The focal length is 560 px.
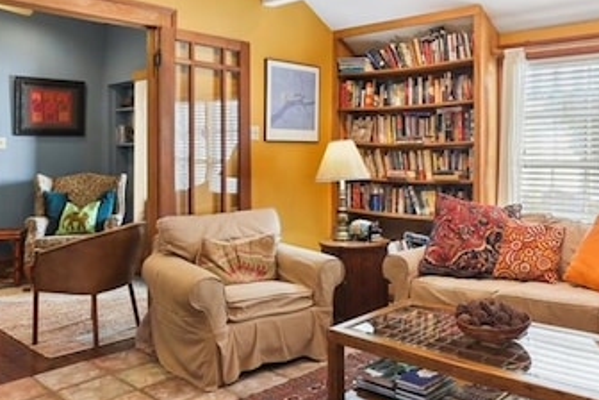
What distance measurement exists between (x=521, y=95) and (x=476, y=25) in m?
0.59

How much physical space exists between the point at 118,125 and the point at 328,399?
4655 mm

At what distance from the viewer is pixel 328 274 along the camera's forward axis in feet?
10.6

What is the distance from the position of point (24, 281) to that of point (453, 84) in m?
4.20

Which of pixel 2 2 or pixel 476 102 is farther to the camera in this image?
pixel 476 102

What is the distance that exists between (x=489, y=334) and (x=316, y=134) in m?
2.83

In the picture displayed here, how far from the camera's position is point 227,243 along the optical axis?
338cm

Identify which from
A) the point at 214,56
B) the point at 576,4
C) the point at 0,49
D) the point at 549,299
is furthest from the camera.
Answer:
the point at 0,49

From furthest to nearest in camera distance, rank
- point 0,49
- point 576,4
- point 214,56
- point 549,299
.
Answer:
point 0,49
point 214,56
point 576,4
point 549,299

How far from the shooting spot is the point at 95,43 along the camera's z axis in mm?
6251

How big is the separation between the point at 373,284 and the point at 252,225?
2.88 ft

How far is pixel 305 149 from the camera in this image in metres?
4.60

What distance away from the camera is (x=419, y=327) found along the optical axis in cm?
239

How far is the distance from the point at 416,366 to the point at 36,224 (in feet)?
13.7

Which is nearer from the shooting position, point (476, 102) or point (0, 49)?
point (476, 102)

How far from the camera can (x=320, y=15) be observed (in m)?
4.57

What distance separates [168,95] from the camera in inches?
148

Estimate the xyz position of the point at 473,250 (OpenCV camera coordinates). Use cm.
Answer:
(103, 29, 322)

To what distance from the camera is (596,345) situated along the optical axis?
6.99 feet

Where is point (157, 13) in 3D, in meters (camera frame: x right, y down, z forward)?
(-0.92, -1.23, 3.67)

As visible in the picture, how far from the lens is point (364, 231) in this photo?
3.87m

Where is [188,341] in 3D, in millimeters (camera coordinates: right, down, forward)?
(-562, 725, 3054)

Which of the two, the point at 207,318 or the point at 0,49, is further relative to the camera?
the point at 0,49
